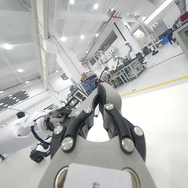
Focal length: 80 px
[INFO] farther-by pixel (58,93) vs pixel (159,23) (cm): 278
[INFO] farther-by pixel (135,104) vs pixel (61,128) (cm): 48
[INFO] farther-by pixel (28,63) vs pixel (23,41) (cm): 139
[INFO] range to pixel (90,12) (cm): 464
